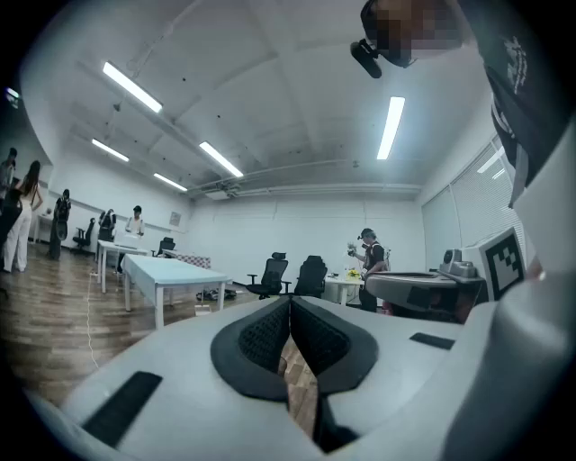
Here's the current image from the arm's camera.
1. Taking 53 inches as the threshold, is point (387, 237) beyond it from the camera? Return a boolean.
true
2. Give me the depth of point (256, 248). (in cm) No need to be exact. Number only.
389
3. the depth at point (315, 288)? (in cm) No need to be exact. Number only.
184
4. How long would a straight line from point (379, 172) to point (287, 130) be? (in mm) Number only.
2509
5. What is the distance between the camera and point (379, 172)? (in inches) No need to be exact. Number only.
118
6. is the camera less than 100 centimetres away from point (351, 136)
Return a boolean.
false
